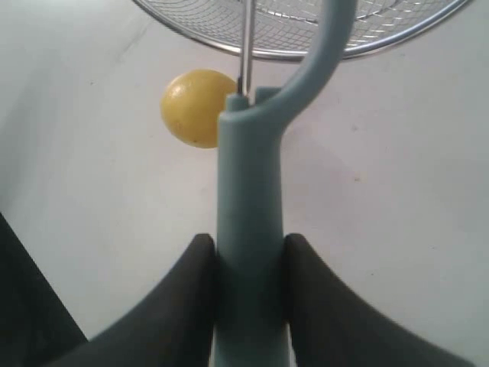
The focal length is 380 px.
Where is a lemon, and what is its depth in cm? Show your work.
Position in the image: (194, 99)
Edges: (182, 141), (207, 69)
Apparent span = sqrt((207 - 182)**2 + (141 - 69)**2) = 76 px
Actual span ~ 5.3 cm
Distance = focal length * actual span / apparent span = 380 * 5.3 / 76 = 26.5 cm
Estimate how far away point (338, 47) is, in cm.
10.8
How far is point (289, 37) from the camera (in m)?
0.274
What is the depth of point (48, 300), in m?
0.398
